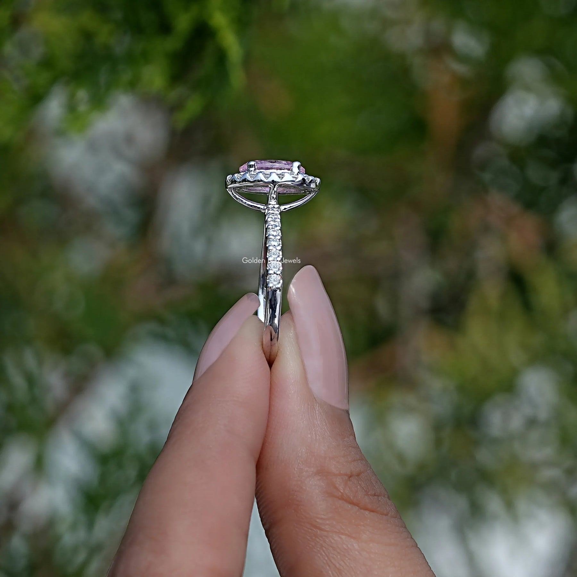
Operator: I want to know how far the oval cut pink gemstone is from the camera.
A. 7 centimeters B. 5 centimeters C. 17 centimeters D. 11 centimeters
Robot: D
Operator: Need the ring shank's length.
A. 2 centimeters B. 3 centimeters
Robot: A
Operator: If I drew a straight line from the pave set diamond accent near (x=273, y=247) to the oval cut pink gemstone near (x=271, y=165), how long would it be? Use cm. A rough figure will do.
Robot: 1 centimeter
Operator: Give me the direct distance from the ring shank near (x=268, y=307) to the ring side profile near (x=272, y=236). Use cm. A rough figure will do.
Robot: 1 centimeter
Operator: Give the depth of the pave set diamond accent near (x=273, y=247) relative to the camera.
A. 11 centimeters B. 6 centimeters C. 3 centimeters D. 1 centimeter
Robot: A
